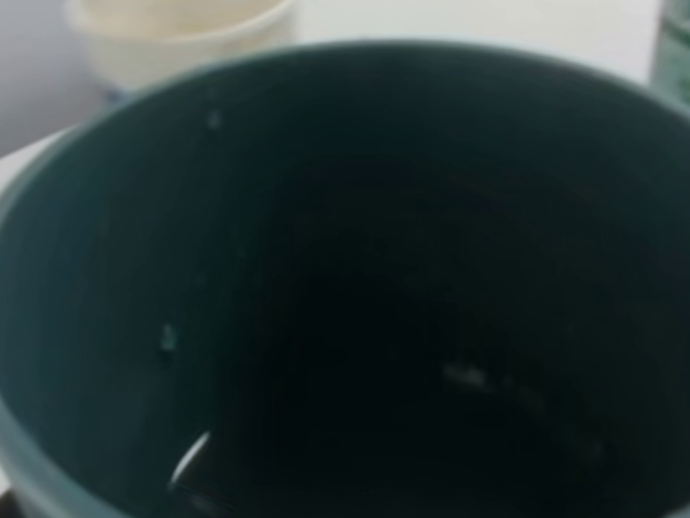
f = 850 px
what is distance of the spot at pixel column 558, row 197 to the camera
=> 12.9cm
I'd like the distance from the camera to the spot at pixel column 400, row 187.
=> 13.9cm
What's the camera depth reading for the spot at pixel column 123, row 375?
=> 12.5cm
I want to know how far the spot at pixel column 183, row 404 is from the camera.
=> 14.1cm
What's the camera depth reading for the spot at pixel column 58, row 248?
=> 10.6cm
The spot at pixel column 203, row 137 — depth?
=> 12.5cm
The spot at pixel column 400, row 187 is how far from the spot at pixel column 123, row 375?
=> 5.2cm
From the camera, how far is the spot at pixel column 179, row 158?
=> 12.3cm
